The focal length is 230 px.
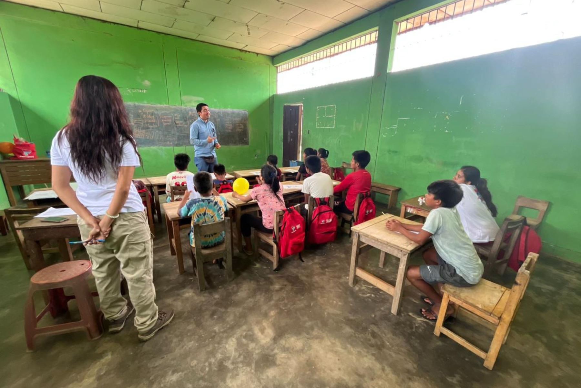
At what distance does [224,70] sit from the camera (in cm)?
631

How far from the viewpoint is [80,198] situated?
1.36 meters

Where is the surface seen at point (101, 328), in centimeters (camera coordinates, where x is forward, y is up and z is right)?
(166, -97, -136)

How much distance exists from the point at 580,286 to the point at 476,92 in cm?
254

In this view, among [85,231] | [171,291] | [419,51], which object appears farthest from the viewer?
[419,51]

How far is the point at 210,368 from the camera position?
1.45 m

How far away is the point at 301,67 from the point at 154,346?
265 inches

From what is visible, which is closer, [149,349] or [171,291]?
[149,349]

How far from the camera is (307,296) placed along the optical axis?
6.82 feet

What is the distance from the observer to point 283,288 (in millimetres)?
2191

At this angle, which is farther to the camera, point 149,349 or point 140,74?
point 140,74

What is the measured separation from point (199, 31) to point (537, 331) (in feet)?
23.2

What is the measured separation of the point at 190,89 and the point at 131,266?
5.65 metres

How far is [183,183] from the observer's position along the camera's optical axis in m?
3.04

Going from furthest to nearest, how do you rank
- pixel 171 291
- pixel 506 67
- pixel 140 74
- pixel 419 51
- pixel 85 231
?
pixel 140 74 > pixel 419 51 > pixel 506 67 > pixel 171 291 > pixel 85 231

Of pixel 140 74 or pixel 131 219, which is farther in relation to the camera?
pixel 140 74

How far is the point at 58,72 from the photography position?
4.61 meters

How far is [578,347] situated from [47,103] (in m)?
8.05

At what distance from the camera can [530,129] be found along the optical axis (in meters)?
2.88

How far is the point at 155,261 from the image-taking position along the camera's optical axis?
2590mm

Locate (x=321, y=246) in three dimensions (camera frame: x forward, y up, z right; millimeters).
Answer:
(2990, -682, 407)

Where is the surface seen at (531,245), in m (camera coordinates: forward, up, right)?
(2.20, -0.49, 2.29)

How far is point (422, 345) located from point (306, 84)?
6.19m
